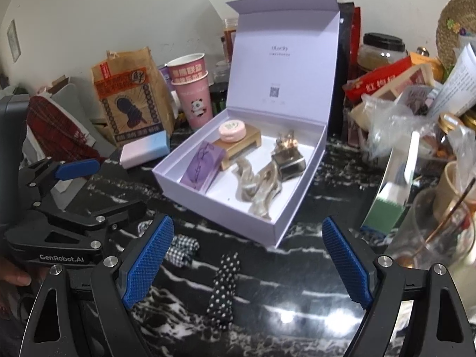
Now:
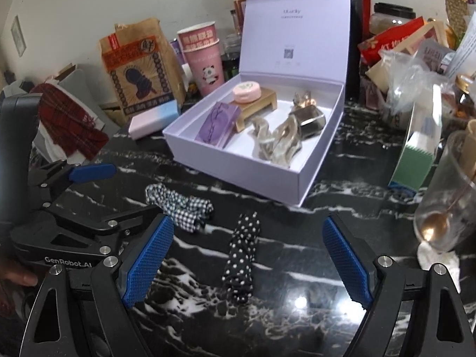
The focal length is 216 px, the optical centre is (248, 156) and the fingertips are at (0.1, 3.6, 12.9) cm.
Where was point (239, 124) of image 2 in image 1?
[224, 162]
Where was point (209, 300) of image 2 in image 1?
[196, 326]
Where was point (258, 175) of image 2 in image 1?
[239, 220]
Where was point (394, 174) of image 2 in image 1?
[365, 219]
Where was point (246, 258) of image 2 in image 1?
[227, 294]
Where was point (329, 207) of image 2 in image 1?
[303, 248]
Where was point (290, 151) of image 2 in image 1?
[270, 195]
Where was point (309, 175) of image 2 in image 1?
[286, 219]
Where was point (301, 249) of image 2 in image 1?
[276, 286]
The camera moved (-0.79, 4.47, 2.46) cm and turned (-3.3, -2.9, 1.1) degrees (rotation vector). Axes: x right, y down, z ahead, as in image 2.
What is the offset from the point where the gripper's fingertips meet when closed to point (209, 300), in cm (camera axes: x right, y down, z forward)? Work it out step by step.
Match in image 1: (196, 326)
Lens distortion: too large to triangulate
Depth ~ 17.8 cm
Right of the camera ~ -3.9 cm
Down from the camera ~ 14.5 cm
Offset = (right, down, depth) - fingertips = (-3.9, 14.5, 17.8) - (0.1, 3.6, 12.9) = (-4.0, 10.9, 4.9) cm
Between the fingers? no
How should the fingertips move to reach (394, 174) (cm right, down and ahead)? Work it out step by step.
Match in image 1: (365, 219)
Lens distortion: too large to triangulate
Depth ~ 21.9 cm
Right of the camera ~ 17.8 cm
Down from the camera ~ 2.2 cm
Offset = (right, down, depth) - fingertips = (17.8, 2.2, 21.9) - (0.1, 3.6, 12.9) = (17.7, -1.4, 9.0) cm
Between the fingers? no
